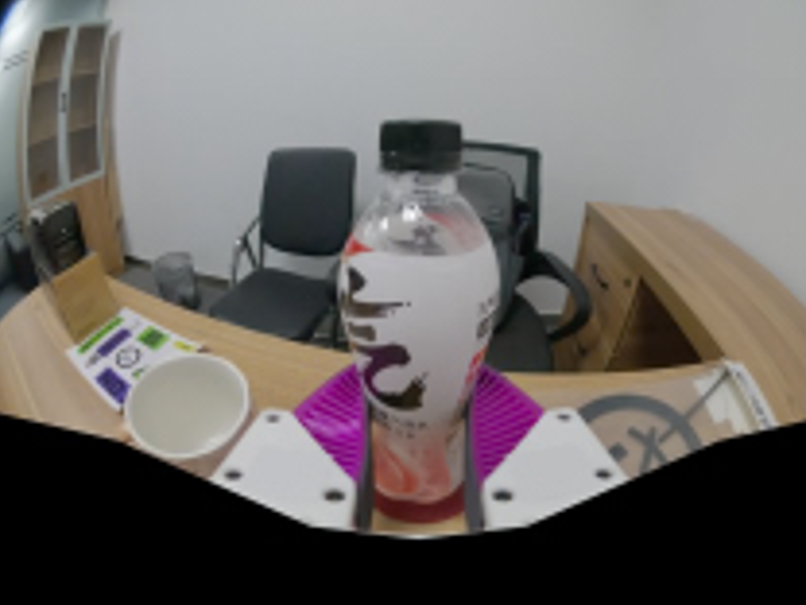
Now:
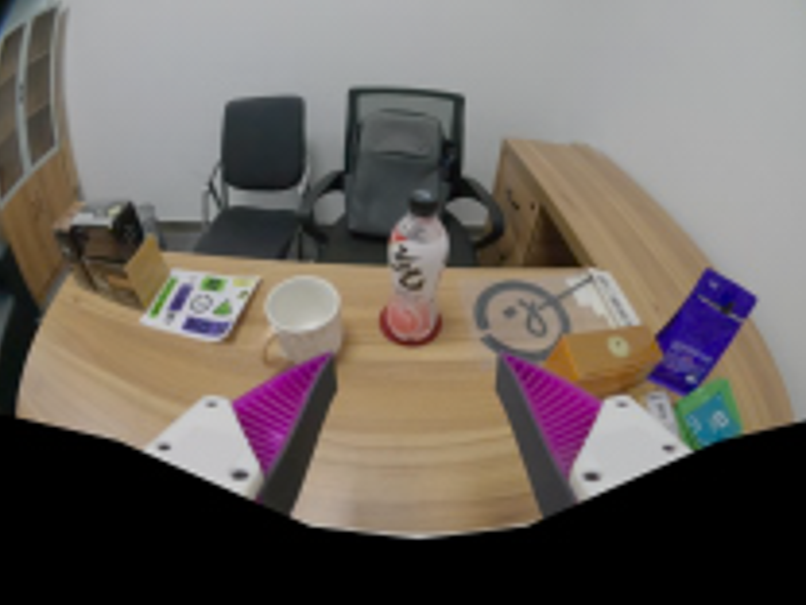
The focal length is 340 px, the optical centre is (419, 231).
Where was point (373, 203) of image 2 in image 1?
hidden
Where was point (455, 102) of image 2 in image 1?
[529, 158]
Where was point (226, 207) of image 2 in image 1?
[260, 268]
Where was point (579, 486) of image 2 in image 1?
on the gripper
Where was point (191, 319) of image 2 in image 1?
[109, 372]
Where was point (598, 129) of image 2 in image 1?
[689, 190]
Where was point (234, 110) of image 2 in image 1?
[277, 161]
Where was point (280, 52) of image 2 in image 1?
[334, 103]
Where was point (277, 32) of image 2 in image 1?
[330, 81]
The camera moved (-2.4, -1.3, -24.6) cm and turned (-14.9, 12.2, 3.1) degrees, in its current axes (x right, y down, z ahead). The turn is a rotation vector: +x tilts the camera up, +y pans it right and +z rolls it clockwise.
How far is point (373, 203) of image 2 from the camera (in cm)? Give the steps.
Match in image 1: hidden, so can't triangulate
Estimated depth ≈ 109.3 cm
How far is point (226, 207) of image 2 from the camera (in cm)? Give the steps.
Match in image 1: (260, 268)
Lens distortion: too large to triangulate
Estimated depth ≈ 131.5 cm
